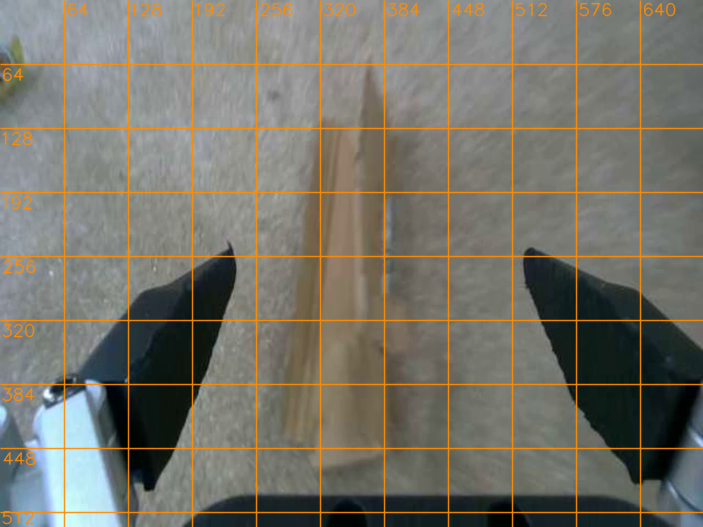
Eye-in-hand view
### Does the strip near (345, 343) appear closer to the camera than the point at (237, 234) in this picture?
Yes

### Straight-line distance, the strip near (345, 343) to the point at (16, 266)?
30.0 centimeters

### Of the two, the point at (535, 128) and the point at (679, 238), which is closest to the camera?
The point at (679, 238)

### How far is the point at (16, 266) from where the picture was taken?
30.6 centimeters

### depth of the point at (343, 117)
32.3 centimeters

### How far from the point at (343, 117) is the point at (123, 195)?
20.9 centimeters

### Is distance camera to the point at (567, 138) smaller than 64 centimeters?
Yes

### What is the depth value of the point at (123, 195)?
32.1 centimeters

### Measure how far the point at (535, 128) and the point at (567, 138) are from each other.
2.4 centimeters

